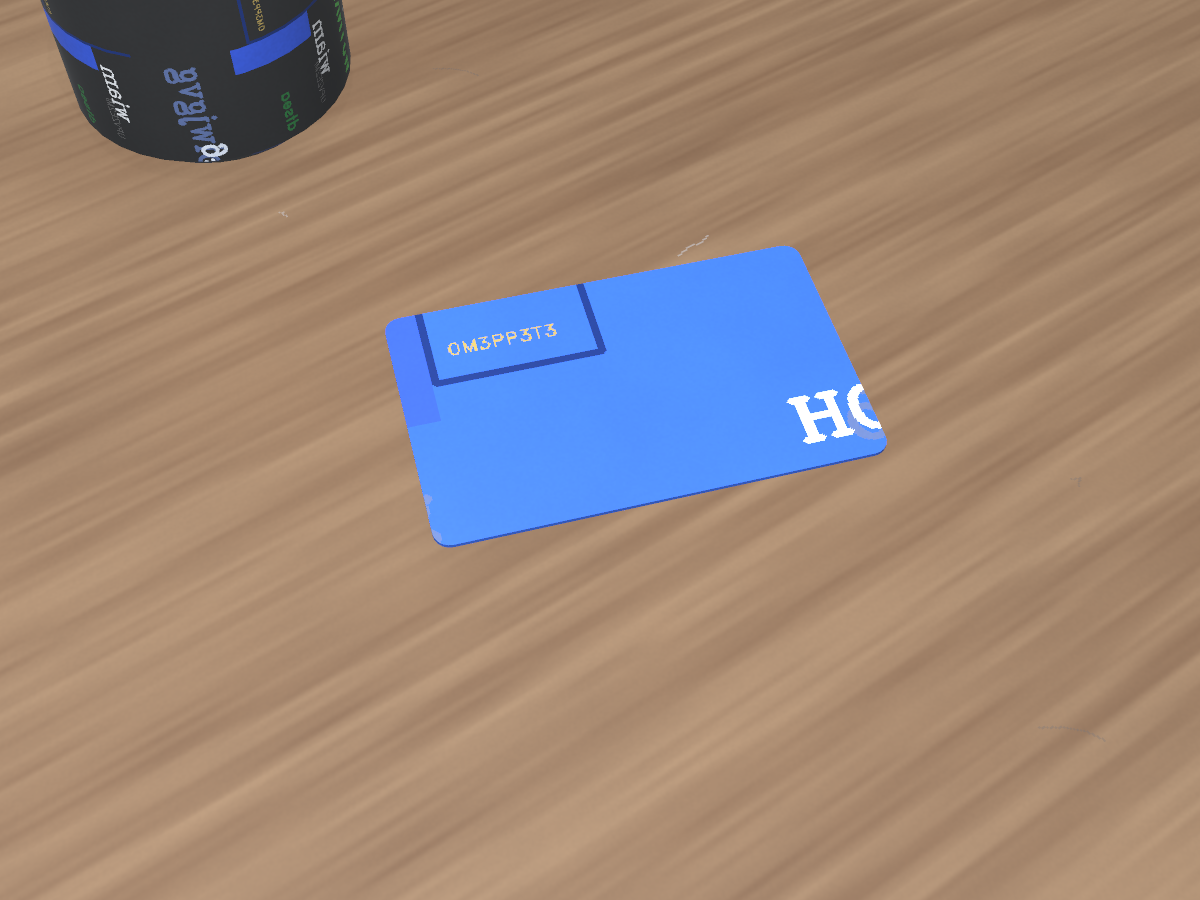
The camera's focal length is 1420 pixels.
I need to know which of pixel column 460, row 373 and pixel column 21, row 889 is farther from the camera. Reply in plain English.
Pixel column 460, row 373.
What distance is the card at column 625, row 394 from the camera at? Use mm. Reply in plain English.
270 millimetres from the camera.
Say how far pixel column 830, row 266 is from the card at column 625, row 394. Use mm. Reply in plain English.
Close to 55 millimetres.
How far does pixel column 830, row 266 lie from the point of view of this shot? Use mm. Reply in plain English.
Close to 291 millimetres.
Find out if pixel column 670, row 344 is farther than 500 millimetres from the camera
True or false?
false
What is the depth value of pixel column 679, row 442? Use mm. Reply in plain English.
The depth is 264 millimetres.
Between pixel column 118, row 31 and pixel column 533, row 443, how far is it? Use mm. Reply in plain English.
It comes to 112 millimetres.
